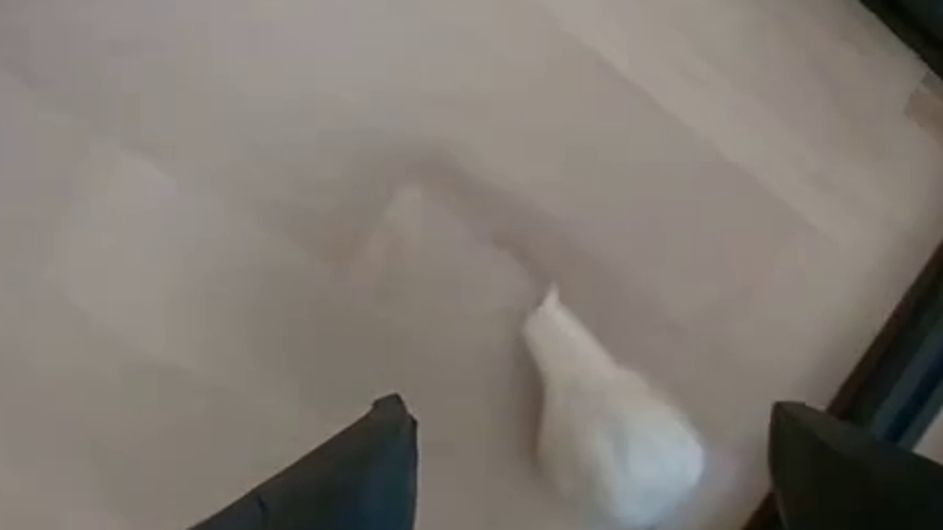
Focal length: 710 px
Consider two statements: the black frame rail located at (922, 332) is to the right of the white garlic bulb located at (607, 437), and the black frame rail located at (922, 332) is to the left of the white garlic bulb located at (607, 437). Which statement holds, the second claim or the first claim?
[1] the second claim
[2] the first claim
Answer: 2
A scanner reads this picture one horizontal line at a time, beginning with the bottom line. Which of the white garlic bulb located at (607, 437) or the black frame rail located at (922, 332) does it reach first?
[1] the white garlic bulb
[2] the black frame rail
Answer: 1
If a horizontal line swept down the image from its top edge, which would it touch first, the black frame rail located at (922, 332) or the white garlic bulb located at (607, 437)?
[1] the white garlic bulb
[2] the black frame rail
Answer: 2
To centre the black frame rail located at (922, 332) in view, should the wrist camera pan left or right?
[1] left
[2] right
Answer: 2
